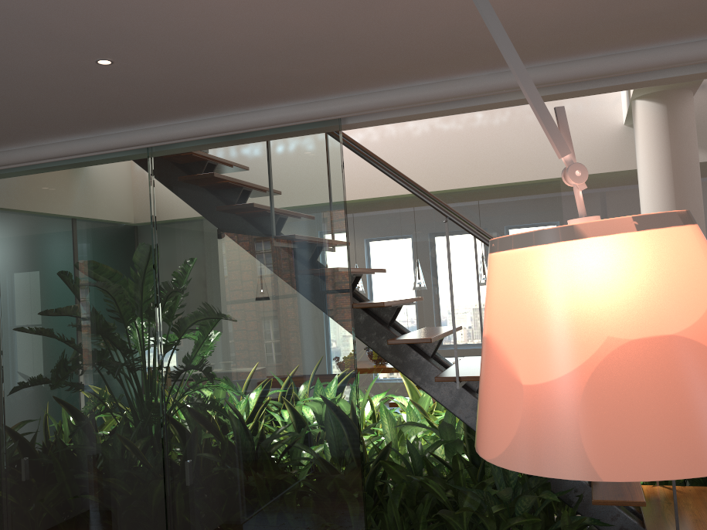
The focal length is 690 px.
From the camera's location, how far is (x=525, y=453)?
2.24ft

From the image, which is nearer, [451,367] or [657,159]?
[451,367]

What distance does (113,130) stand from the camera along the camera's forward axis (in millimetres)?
3016

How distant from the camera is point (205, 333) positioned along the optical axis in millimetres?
2991

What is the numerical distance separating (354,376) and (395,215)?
2.67 m

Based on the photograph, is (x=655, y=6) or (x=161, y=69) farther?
(x=161, y=69)

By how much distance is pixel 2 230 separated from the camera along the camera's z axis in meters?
3.36

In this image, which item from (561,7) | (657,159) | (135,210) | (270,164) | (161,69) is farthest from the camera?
(657,159)

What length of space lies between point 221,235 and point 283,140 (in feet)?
1.61

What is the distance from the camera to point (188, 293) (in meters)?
3.02

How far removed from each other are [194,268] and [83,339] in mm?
669

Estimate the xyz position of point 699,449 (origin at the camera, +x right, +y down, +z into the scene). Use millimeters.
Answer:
(307, 163, 608)

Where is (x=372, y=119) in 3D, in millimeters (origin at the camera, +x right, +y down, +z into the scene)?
(77, -603, 2828)

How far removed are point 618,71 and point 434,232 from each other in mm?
2849

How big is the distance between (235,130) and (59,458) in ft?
5.72

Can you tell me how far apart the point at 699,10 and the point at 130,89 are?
6.21 ft

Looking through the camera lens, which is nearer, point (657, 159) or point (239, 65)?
point (239, 65)

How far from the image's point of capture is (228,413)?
9.67ft

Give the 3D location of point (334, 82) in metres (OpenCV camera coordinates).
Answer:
(-0.07, -0.68, 2.53)

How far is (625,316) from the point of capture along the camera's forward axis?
0.65 metres

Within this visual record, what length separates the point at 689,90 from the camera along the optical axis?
3.82m

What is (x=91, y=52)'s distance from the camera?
2.08 metres

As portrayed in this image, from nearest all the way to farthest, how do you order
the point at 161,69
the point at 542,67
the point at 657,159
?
the point at 161,69
the point at 542,67
the point at 657,159
